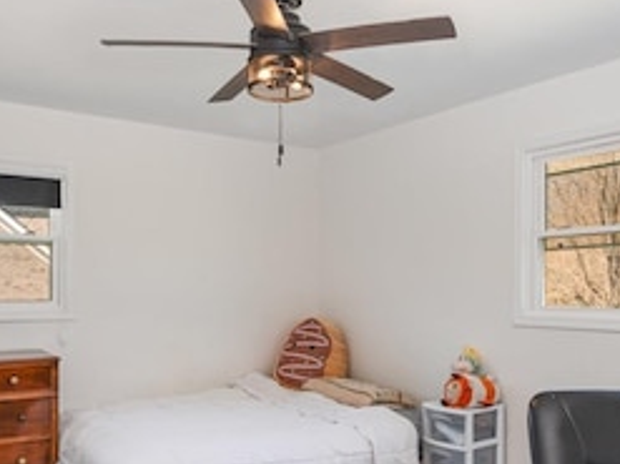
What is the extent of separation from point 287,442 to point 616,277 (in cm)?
196

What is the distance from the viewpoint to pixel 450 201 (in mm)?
4283

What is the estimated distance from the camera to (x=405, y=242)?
15.1ft

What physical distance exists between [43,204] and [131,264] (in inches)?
27.2

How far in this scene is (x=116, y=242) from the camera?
449 cm

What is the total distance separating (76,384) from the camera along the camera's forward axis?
422 centimetres

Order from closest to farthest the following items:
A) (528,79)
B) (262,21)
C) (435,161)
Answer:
(262,21)
(528,79)
(435,161)

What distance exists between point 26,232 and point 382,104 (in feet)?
7.95

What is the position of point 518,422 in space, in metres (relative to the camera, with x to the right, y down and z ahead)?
(1.21, 1.12, 3.74)

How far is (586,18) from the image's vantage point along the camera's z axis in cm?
295

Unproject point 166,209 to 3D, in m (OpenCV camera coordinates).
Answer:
(-1.03, -0.14, 4.72)

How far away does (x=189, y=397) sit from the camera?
14.1 ft

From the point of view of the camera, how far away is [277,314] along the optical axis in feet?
16.9

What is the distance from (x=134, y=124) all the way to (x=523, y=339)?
292 centimetres

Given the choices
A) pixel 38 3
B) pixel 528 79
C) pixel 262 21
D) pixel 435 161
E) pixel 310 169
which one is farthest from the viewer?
pixel 310 169

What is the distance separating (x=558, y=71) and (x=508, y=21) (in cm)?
80

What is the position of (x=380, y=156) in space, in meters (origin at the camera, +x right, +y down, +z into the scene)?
(0.50, -0.52, 4.86)

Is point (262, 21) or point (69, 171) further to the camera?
point (69, 171)

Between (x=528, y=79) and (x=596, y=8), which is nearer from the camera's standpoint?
(x=596, y=8)

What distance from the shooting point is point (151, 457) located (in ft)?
9.69

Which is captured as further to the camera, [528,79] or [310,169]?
[310,169]

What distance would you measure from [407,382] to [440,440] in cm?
76

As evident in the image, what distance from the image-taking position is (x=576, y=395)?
202 centimetres
